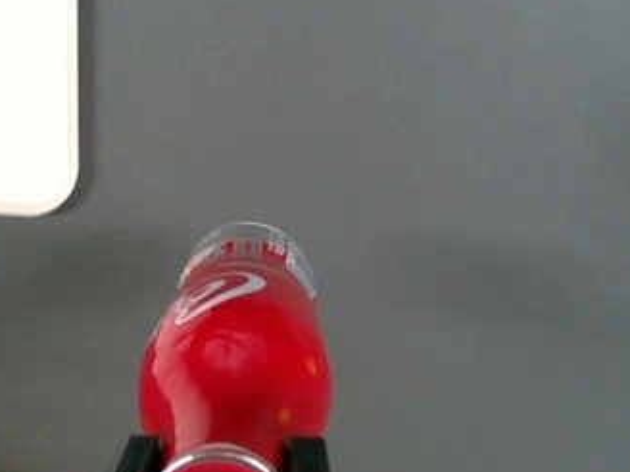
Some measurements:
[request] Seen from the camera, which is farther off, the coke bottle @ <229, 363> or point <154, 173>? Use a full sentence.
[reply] When the coke bottle @ <229, 363> and point <154, 173> are compared by camera distance, the farther is point <154, 173>.
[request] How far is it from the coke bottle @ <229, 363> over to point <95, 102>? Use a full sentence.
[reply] The segment joining the coke bottle @ <229, 363> and point <95, 102> has a length of 0.347 m.
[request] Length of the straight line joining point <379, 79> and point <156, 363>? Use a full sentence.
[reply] From point <379, 79> to point <156, 363> it is 0.340 m.
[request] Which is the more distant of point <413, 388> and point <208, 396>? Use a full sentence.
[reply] For point <413, 388> versus point <208, 396>, the deeper object is point <413, 388>.
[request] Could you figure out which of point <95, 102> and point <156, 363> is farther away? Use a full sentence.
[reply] Measured from the camera, the farther of point <95, 102> and point <156, 363> is point <95, 102>.
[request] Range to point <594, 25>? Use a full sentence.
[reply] Measured from the camera, point <594, 25> is 0.481 m away.
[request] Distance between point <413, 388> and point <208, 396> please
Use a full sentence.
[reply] The actual distance between point <413, 388> and point <208, 396> is close to 0.399 m.
